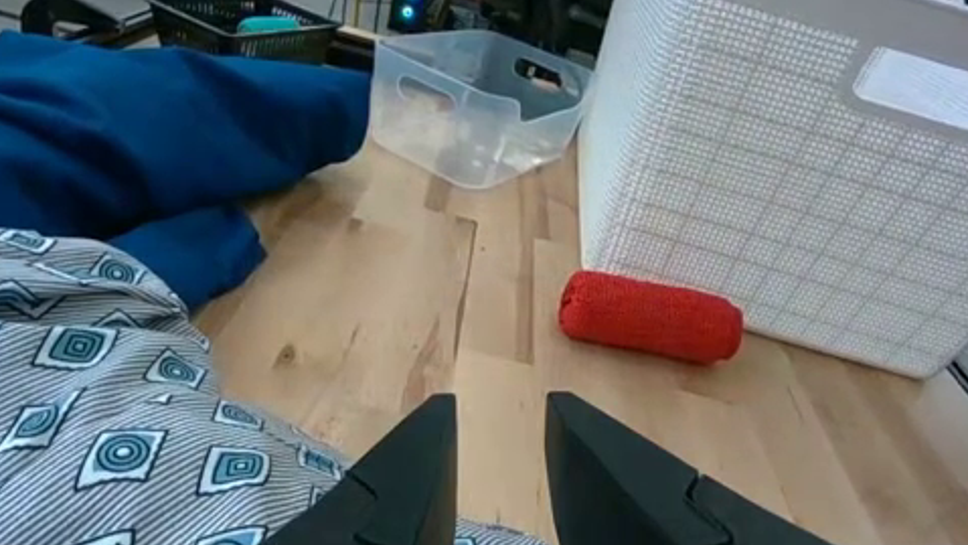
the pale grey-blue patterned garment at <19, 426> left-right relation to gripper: left
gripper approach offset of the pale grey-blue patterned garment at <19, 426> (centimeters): 4
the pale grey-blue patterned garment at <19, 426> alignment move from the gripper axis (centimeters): left by 12; down by 3
